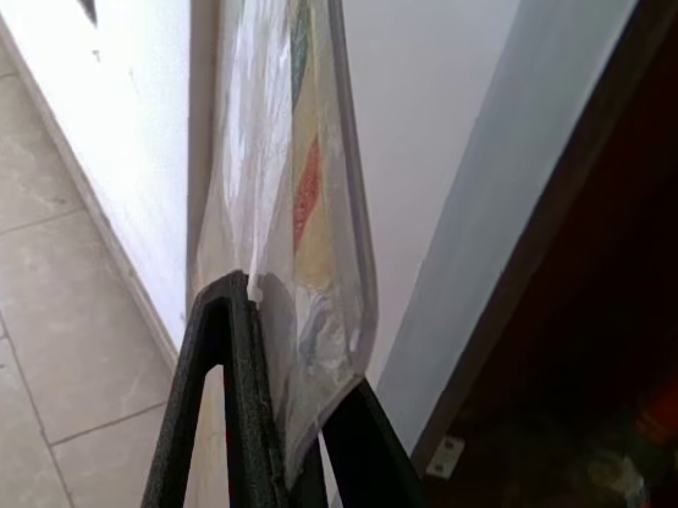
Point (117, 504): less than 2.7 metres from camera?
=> yes
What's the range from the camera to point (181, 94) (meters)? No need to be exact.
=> 1.1 metres
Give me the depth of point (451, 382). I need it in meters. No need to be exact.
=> 0.4 metres
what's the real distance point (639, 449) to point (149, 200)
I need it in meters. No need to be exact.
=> 1.2 metres
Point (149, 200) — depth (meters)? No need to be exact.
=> 1.5 metres
